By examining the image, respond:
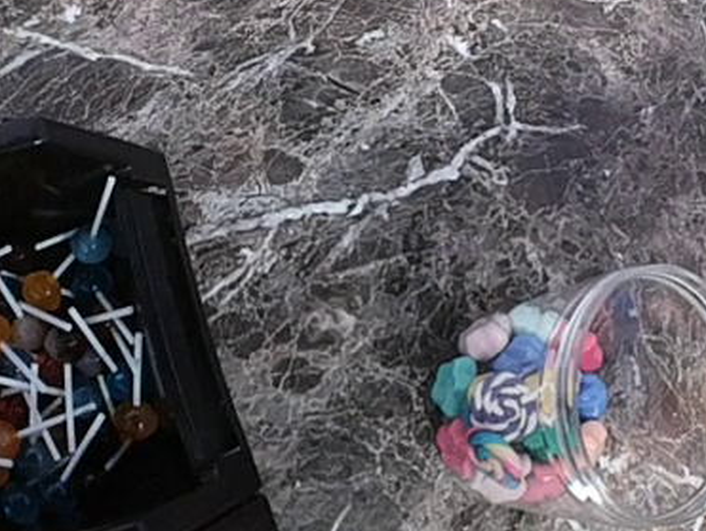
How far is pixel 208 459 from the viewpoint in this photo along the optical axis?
18.9 centimetres

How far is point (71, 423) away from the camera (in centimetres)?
19.9

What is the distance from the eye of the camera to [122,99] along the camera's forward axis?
0.252 meters

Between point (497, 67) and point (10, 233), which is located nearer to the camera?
point (10, 233)

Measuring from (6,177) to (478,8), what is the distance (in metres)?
0.245

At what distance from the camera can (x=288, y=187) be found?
0.265 m

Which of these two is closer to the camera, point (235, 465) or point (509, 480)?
point (235, 465)

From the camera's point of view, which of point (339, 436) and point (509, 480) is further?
point (339, 436)

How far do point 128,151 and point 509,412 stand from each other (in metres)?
0.154

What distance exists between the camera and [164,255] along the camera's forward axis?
8.15 inches

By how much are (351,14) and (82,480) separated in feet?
0.755

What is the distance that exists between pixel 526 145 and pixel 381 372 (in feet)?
0.437

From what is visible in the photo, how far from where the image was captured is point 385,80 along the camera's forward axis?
29.1 centimetres

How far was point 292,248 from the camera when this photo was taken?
260mm

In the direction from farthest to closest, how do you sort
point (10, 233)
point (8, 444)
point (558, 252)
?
point (558, 252) → point (10, 233) → point (8, 444)

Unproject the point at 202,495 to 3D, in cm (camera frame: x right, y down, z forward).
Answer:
(-4.4, 6.5, 17.5)

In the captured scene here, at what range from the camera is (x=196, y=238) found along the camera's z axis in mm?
249

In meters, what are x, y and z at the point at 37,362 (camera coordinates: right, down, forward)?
(-0.109, 0.033, 0.206)

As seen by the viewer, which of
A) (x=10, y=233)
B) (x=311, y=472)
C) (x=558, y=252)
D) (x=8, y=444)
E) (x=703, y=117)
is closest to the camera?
(x=8, y=444)

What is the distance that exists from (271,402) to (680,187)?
0.252 metres

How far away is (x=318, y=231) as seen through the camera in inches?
10.42

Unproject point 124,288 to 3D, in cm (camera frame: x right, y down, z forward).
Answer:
(-8.0, 0.8, 21.9)

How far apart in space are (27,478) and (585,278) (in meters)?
0.254
